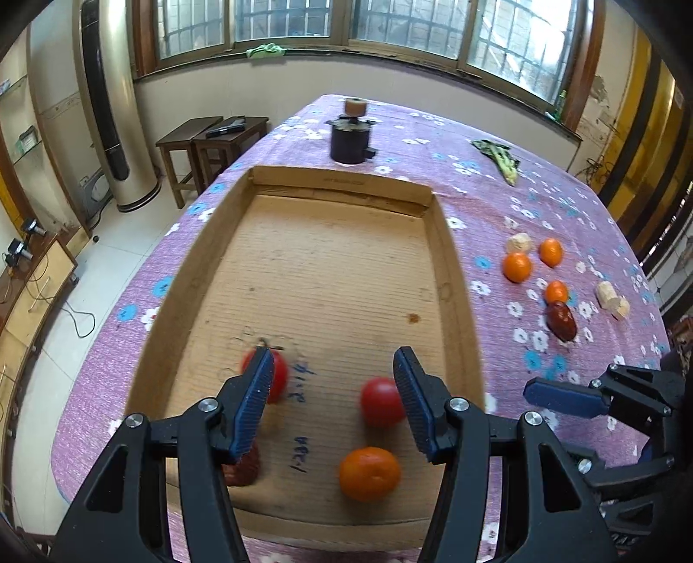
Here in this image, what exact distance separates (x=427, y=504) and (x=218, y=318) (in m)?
0.197

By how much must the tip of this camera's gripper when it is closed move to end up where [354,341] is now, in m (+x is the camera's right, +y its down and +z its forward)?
(0.015, 0.006, 0.056)

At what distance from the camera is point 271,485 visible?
0.122 m

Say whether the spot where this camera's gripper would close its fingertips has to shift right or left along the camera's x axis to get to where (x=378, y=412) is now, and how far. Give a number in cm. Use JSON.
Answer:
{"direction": "right", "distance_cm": 2.6}

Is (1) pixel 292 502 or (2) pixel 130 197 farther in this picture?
(2) pixel 130 197

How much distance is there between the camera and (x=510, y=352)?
0.628ft

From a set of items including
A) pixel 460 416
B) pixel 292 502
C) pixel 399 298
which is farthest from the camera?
pixel 399 298

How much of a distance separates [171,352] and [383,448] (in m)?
0.154

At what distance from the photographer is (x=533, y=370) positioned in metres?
0.180

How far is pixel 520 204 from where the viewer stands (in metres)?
0.347

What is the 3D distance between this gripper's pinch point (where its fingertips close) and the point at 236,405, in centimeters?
6.2

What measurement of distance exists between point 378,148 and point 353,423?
402mm

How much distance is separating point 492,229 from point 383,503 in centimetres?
31.9

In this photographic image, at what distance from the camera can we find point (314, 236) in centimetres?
24.8

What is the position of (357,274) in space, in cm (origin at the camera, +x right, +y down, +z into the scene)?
(2.1, -0.8, 22.6)

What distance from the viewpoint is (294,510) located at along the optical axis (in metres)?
0.113

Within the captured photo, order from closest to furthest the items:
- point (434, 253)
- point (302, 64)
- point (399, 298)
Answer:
point (399, 298), point (434, 253), point (302, 64)

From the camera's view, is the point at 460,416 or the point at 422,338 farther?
the point at 422,338

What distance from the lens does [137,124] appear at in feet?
3.697

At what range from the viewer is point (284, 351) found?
177 mm

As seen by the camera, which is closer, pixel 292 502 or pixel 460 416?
pixel 460 416

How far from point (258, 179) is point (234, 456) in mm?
269

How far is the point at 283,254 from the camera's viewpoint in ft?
0.757

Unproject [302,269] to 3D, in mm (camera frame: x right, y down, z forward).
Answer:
(-26, -12, 223)

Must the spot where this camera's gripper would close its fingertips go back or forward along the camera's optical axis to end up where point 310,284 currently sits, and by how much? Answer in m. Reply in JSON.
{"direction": "forward", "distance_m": 0.084}

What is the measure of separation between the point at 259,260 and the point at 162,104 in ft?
6.082

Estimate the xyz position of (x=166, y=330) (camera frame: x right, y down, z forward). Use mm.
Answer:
(-111, 31, 151)
